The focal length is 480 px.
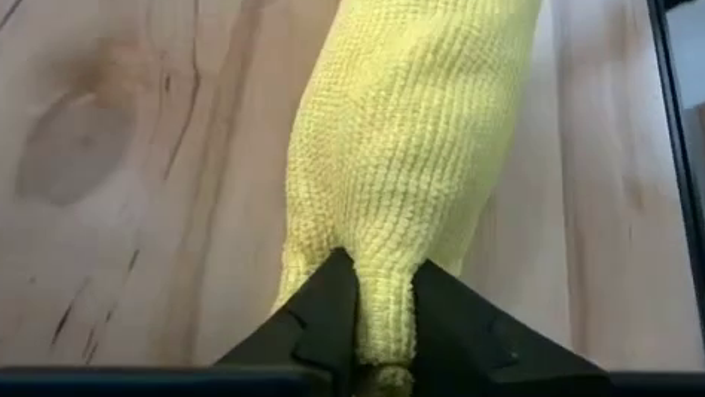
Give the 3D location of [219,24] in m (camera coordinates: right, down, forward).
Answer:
(-0.030, -0.040, 0.108)

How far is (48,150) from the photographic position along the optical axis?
0.081 metres

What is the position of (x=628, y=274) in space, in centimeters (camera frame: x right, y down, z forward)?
(10.1, 2.8, 17.8)

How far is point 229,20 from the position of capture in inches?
4.32

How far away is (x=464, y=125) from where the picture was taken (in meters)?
0.109

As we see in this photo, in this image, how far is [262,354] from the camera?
2.43 inches

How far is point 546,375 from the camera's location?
5.8 centimetres

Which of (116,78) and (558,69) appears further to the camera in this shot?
(558,69)

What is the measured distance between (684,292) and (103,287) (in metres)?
0.214

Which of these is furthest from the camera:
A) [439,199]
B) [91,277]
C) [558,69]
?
[558,69]

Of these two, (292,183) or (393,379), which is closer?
(393,379)

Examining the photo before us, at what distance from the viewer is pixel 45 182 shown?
0.263ft

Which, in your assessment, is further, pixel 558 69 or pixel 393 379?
pixel 558 69

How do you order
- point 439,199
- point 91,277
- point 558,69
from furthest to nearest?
point 558,69, point 439,199, point 91,277

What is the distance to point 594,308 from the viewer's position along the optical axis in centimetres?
16.1

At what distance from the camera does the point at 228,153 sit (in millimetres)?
100

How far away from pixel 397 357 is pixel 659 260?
0.512 feet

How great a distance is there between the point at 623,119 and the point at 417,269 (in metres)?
0.157

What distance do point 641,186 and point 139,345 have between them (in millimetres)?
196

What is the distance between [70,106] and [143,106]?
0.042 feet

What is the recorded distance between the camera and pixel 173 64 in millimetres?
99

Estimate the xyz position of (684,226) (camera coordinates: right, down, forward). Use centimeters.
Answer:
(14.6, 1.2, 21.3)

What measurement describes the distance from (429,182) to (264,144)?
37mm
